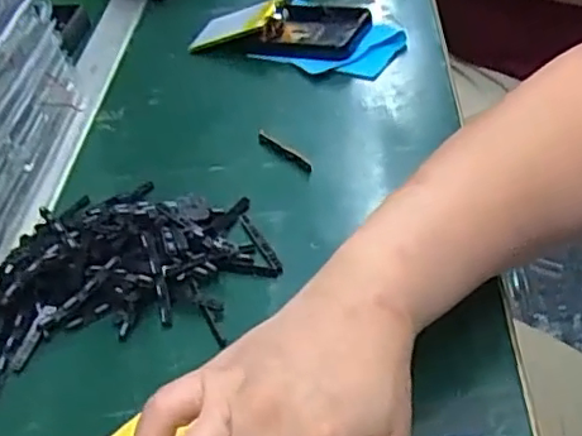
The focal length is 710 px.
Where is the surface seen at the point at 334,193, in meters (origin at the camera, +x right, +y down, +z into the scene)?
(0.031, -0.016, 0.496)

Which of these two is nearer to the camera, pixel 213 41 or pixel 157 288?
pixel 157 288

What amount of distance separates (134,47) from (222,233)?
1.046 feet

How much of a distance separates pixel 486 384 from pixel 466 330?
34 millimetres

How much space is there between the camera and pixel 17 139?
0.522 m

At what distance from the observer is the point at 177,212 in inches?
18.68

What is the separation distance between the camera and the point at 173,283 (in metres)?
0.433

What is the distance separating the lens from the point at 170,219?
469 millimetres

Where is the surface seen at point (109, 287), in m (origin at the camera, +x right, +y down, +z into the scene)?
(-0.106, 0.042, 0.425)

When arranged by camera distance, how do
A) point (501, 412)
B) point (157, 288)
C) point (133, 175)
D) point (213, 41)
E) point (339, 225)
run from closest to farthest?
point (501, 412) → point (157, 288) → point (339, 225) → point (133, 175) → point (213, 41)

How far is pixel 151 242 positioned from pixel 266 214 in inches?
3.32

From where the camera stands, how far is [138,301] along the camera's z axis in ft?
1.381

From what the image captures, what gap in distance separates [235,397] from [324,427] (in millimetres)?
39

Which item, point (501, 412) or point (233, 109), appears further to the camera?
point (233, 109)

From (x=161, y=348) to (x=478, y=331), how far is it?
0.178 m

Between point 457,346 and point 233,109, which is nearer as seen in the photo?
point 457,346

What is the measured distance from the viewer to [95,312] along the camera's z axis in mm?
426

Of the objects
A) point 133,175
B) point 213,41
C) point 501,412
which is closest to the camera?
point 501,412

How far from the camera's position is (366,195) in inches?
19.44

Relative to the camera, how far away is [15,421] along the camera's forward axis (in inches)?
14.80

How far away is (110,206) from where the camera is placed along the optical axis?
1.663 feet

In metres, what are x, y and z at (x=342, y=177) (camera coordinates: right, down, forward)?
(0.037, -0.028, 0.507)

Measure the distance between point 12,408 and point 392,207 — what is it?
9.03 inches
